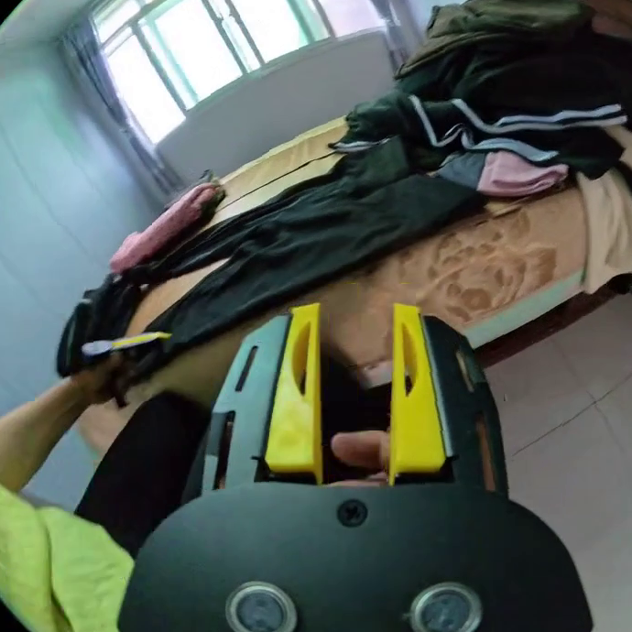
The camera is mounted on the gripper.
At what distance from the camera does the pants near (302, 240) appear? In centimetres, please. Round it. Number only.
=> 44
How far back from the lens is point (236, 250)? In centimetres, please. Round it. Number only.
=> 55
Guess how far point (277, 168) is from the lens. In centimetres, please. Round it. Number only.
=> 102
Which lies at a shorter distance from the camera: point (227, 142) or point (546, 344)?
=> point (546, 344)
